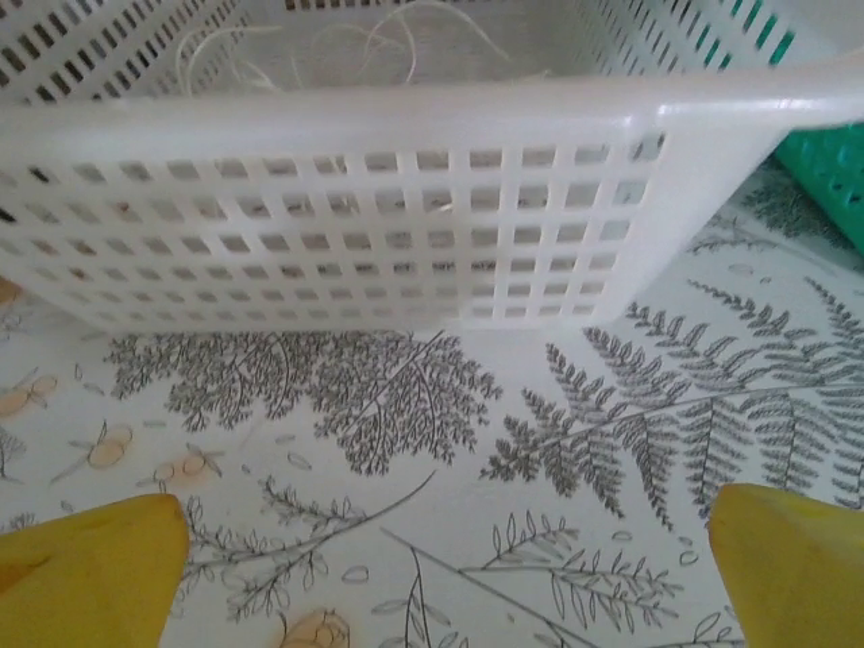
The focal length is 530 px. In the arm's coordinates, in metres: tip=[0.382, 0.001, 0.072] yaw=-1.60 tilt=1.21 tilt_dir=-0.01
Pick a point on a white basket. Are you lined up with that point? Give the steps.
White basket: pixel (407, 114)
Where the gripper would land if lowered vertically: (458, 605)
Offset right in the picture ≈ -0.003 m
Offset up in the picture ≈ 0.042 m
Picture right, in the arm's axes = (cos(yaw), sin(yaw)) = (cos(-1.60), sin(-1.60)) = (-0.029, -1.000)
Picture up, in the arm's axes = (-sin(yaw), cos(yaw)) = (1.000, -0.029)
Move = offset right · picture right + offset up · picture up = -0.003 · (-0.029, -1.000) + 0.042 · (1.000, -0.029) = (0.042, 0.002) m
Target = tip + move = (0.382, 0.001) + (0.042, 0.002) = (0.424, 0.003) m
Distance to move = √(0.042² + 0.002²) = 0.042 m
Lined up (within 0.02 m)? 0.042 ≥ 0.02, so no
